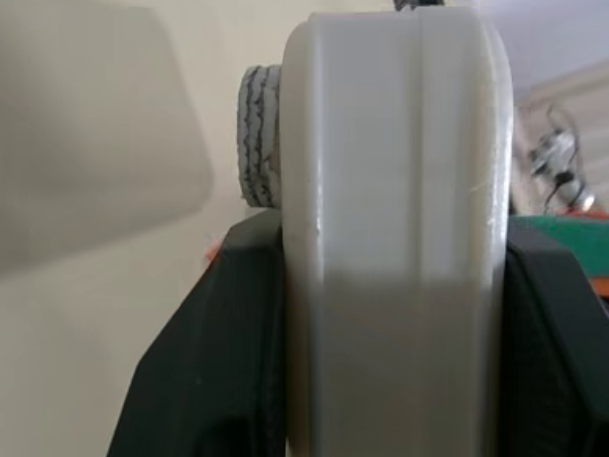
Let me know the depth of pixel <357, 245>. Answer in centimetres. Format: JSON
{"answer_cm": 7.1}
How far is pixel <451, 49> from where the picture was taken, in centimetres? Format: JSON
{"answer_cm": 7.0}
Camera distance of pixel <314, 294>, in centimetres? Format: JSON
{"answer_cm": 7.2}
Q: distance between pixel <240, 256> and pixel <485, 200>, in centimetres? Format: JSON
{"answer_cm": 3.0}
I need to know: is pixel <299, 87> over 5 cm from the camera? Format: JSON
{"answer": true}
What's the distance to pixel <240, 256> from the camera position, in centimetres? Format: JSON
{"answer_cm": 7.6}
